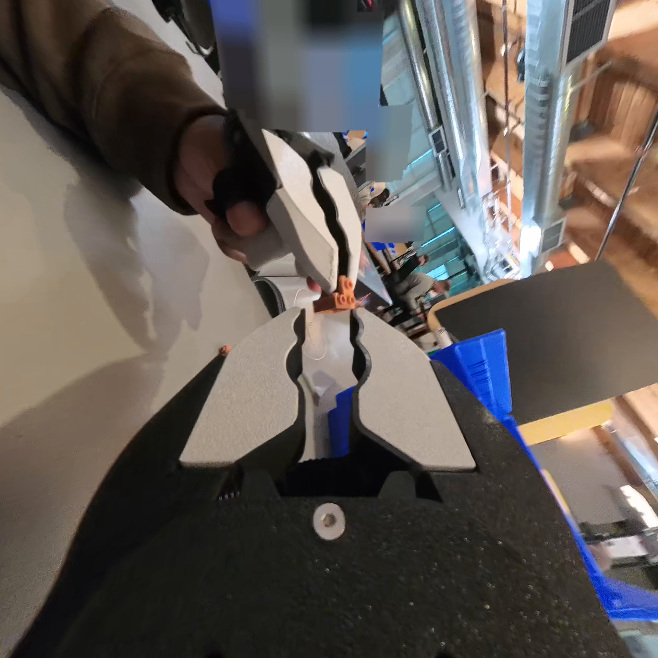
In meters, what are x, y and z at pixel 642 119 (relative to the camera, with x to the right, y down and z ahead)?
(3.057, -2.043, 2.696)

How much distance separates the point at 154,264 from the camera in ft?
0.776

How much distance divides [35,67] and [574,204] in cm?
595.4

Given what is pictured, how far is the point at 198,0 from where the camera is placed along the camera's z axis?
0.395 m

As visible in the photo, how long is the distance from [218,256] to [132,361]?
0.170 meters

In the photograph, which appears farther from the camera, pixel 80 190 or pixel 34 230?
pixel 80 190

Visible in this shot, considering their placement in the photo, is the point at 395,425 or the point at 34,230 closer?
the point at 395,425

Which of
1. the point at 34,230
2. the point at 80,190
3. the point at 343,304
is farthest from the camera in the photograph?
the point at 80,190

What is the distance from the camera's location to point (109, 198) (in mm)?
228

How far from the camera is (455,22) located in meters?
3.621

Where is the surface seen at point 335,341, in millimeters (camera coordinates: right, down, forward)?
(12, 23, 502)

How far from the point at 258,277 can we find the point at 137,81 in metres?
0.199

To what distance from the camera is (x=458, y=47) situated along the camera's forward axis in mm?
3851

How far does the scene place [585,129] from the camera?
330.1cm

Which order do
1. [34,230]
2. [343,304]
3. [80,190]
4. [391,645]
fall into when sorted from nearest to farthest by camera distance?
1. [391,645]
2. [343,304]
3. [34,230]
4. [80,190]

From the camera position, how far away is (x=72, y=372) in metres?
0.155

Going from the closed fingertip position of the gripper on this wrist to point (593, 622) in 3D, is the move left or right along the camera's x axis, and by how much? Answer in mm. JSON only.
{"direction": "right", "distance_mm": 42}

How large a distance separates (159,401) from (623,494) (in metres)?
1.922

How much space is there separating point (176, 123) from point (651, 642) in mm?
7837

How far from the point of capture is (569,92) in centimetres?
241.3

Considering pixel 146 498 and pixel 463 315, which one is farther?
pixel 463 315

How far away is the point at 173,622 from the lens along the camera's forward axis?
0.127 feet

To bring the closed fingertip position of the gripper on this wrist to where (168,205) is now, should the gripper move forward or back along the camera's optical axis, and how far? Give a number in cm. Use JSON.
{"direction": "forward", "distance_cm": 7.9}

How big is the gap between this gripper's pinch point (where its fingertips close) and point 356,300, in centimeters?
50.3

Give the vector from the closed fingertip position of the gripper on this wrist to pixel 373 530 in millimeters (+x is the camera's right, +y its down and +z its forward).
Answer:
(8, 44, -96)

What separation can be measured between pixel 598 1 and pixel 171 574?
3414 mm

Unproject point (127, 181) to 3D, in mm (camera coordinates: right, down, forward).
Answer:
(-185, -136, 254)
